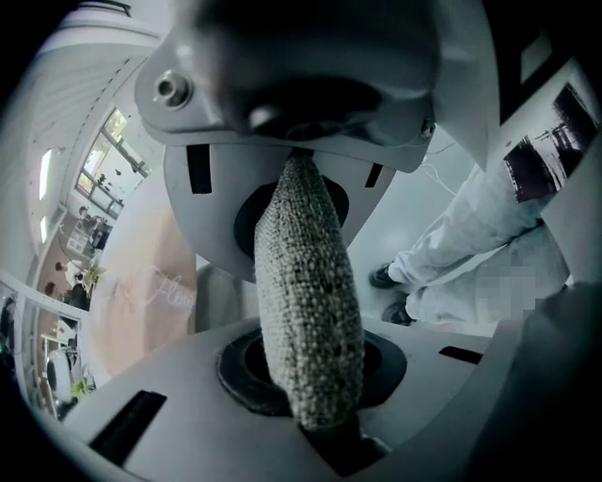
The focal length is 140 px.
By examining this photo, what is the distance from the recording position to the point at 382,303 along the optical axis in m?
0.701

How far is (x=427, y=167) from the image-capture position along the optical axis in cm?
104.8

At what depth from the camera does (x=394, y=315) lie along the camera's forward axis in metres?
0.608

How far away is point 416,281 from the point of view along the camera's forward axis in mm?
542

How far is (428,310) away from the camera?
484 mm

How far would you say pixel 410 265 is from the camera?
1.801 ft
